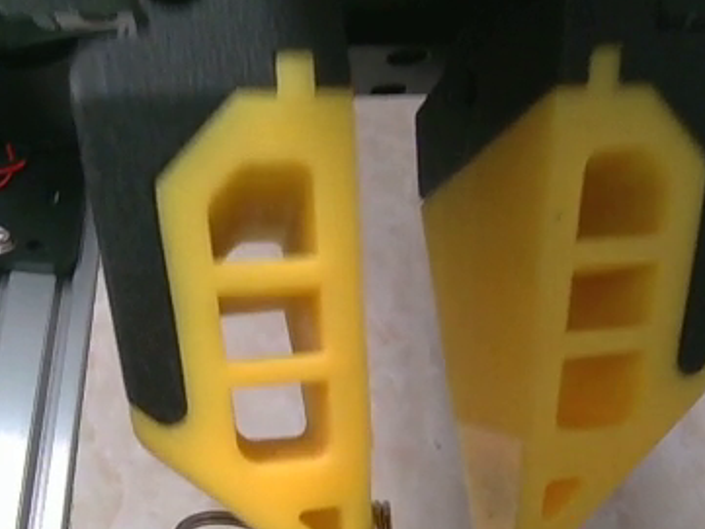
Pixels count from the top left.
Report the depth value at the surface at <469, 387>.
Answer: 4.4 inches
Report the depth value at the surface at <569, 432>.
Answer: 3.6 inches
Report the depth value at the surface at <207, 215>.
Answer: 3.1 inches
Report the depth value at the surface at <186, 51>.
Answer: 3.0 inches
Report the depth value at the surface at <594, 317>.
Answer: 3.8 inches
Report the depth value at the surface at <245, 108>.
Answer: 3.1 inches
